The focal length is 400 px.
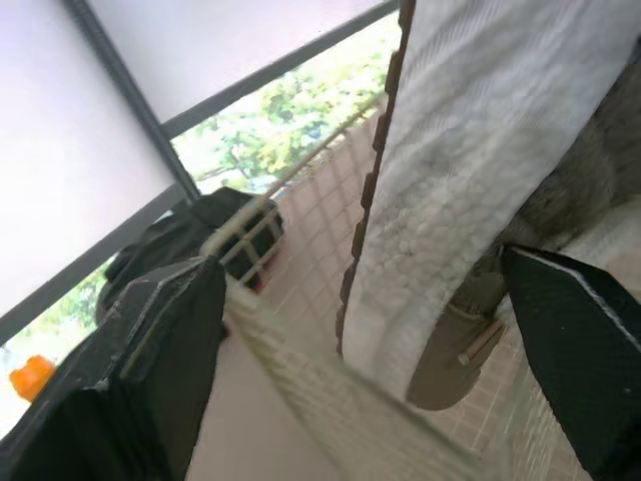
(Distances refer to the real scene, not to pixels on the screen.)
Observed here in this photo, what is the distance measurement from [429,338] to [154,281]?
7.3 centimetres

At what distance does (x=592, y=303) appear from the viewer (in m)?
0.069

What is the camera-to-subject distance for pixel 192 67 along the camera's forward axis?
65.6 centimetres

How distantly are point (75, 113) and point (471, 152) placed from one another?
598mm

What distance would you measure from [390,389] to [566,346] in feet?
0.207

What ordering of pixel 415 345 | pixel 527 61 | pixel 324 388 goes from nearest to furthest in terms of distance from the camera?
1. pixel 527 61
2. pixel 415 345
3. pixel 324 388

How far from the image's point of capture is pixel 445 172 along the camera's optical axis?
0.086m

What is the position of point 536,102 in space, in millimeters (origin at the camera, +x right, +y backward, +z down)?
(39, -72, -25)

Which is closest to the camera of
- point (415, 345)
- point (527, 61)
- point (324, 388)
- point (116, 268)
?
point (527, 61)

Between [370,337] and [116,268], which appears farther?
[116,268]

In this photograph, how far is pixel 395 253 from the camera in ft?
0.323

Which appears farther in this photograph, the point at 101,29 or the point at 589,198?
the point at 101,29

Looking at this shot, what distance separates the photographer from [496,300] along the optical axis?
10.8 cm

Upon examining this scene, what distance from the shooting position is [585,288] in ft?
0.233

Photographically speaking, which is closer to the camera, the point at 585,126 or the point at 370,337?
the point at 585,126

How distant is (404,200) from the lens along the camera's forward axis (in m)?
0.093

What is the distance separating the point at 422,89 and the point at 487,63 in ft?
0.044

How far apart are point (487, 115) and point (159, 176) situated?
645 mm

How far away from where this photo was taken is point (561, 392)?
0.077 m

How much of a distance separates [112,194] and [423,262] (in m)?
0.610

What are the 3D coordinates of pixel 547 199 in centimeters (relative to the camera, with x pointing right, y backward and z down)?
(5.1, -9.0, -0.9)

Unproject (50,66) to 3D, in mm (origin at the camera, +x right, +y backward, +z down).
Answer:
(-344, -498, -218)

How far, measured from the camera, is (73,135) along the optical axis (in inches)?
21.20
